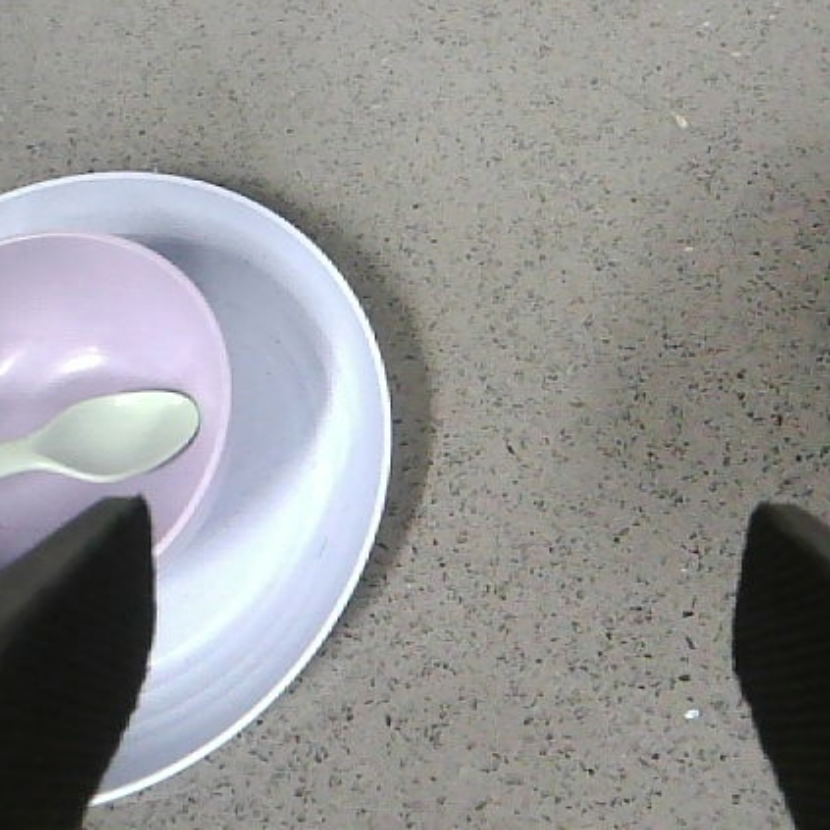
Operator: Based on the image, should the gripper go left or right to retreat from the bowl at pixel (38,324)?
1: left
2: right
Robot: 2
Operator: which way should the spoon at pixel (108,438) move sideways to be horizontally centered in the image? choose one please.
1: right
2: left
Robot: 1
